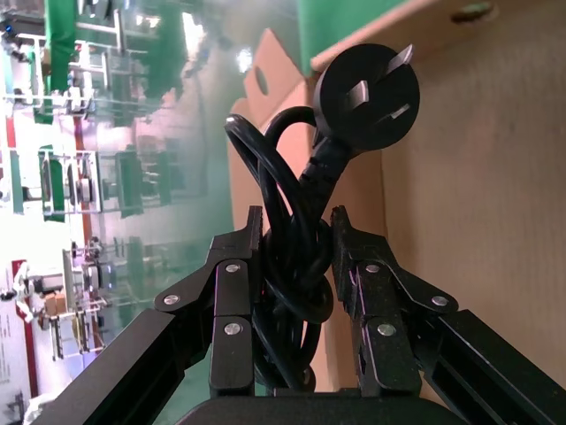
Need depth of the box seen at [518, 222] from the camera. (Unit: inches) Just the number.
8.2

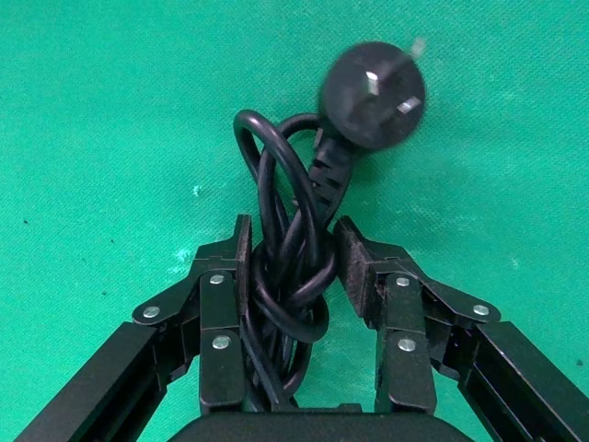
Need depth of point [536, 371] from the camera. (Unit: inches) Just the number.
3.6

